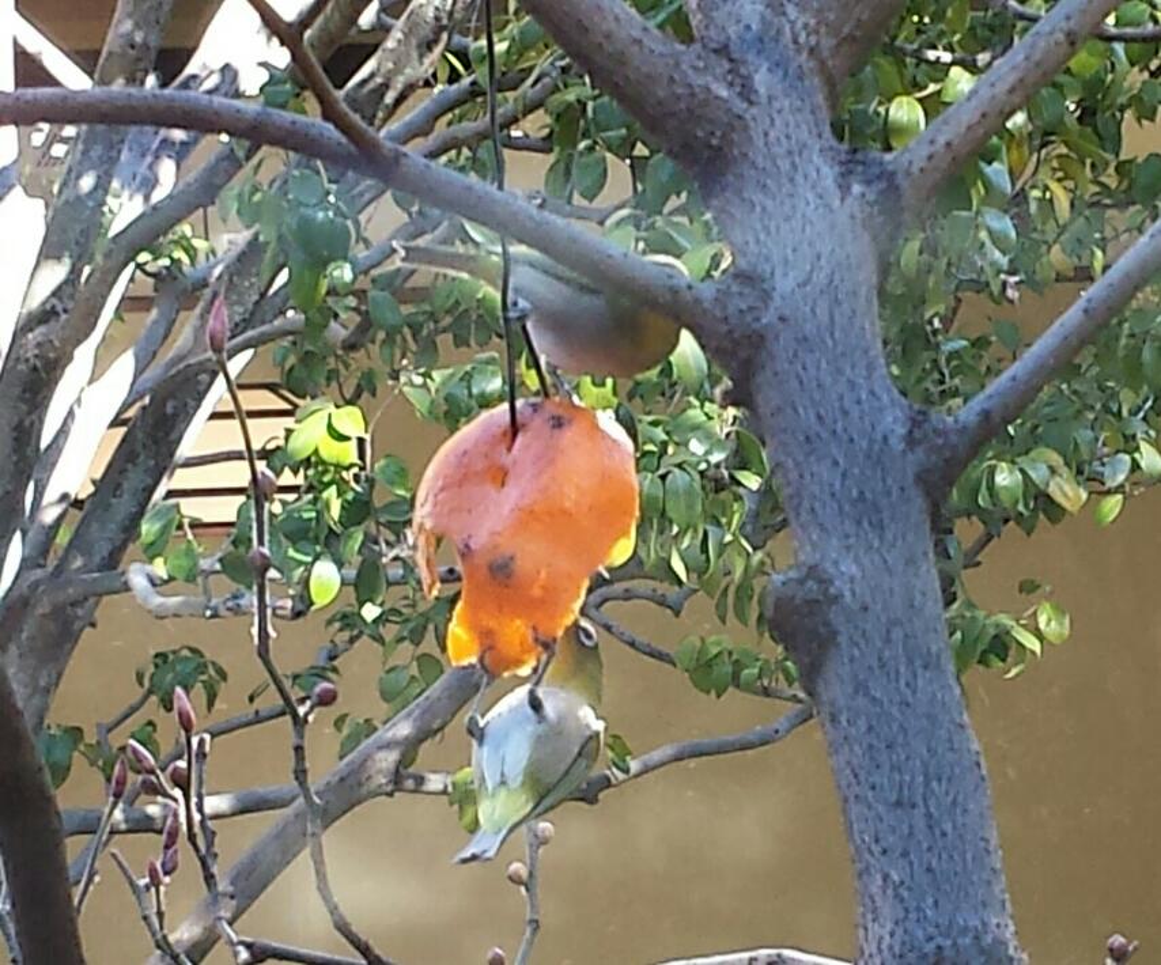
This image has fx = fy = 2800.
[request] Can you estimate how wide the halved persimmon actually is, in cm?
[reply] 7 centimeters
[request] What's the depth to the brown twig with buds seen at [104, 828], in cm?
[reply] 110 centimeters
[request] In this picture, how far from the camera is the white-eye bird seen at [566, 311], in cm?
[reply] 86 centimeters
